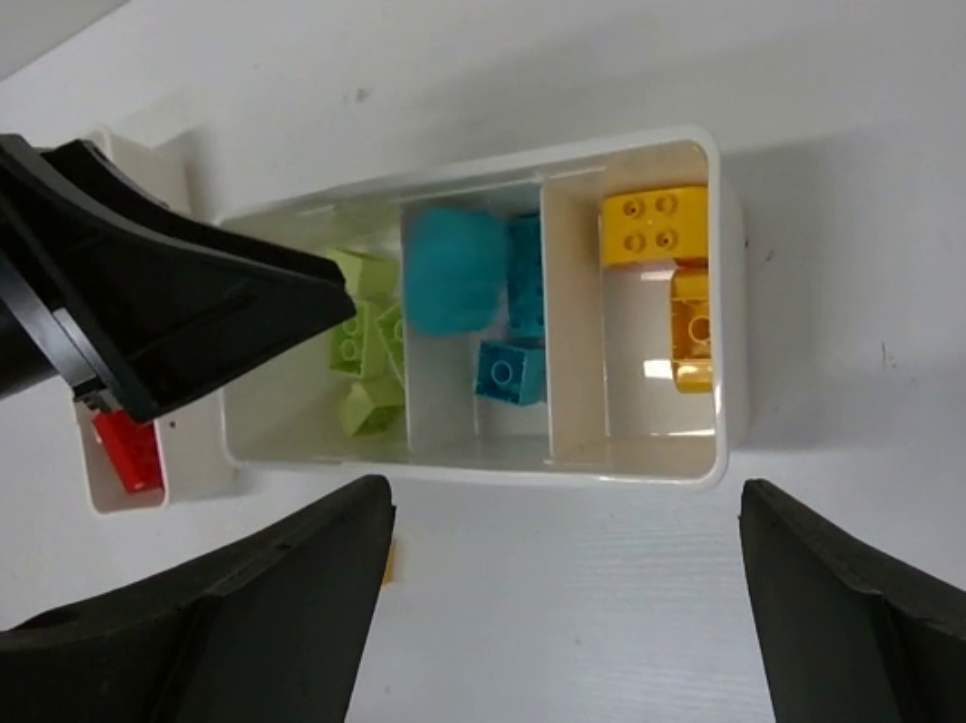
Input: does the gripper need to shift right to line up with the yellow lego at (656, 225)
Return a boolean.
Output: true
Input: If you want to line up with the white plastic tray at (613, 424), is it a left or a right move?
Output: right
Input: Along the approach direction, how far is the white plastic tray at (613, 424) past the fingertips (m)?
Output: 0.163 m
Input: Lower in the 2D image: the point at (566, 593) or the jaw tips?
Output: the point at (566, 593)
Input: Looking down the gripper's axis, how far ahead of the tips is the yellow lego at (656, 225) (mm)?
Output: 194 mm
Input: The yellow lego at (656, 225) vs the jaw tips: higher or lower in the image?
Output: higher
